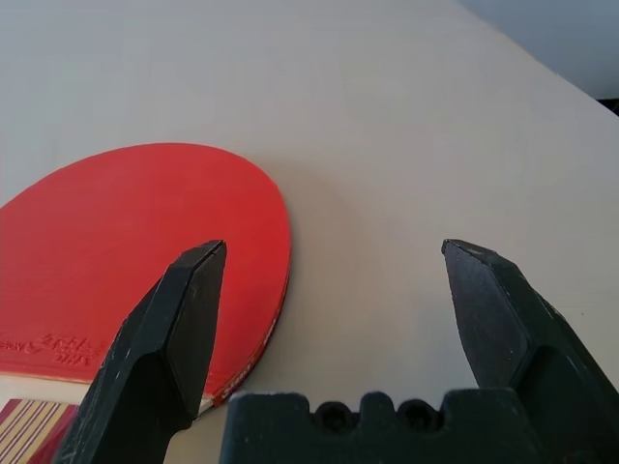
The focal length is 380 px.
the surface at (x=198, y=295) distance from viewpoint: 97 millimeters
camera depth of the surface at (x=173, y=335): 79 millimeters
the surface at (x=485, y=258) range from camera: 102 millimeters
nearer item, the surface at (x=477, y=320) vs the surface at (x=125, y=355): the surface at (x=125, y=355)
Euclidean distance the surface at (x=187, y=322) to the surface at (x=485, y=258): 78 millimeters
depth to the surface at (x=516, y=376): 79 millimeters
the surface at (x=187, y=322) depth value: 87 millimeters
